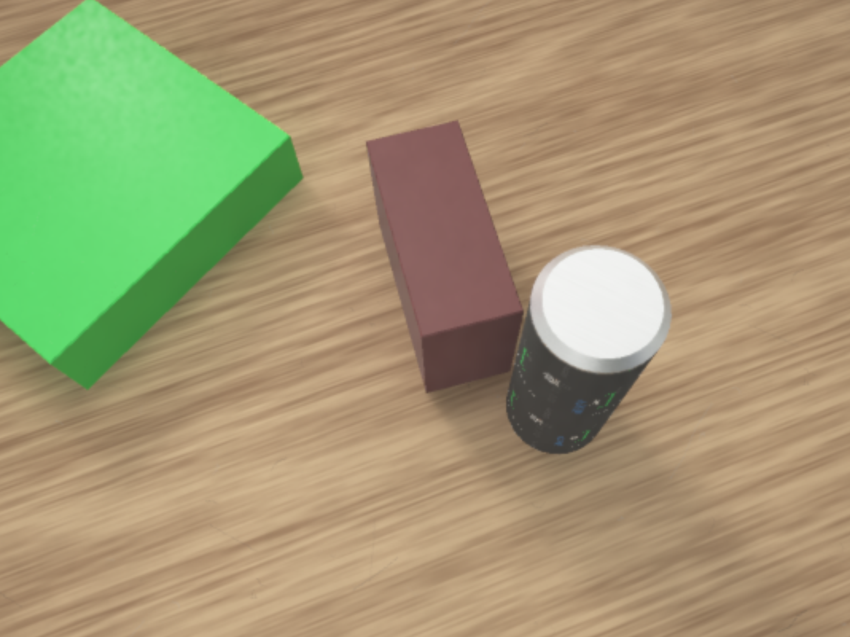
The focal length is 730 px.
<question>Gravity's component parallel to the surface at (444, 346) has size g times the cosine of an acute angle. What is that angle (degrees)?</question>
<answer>0</answer>
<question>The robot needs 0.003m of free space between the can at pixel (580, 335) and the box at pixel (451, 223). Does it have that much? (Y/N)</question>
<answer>Y</answer>
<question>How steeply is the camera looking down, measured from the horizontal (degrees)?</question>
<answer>66</answer>
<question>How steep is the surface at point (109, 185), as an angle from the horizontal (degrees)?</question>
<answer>0</answer>
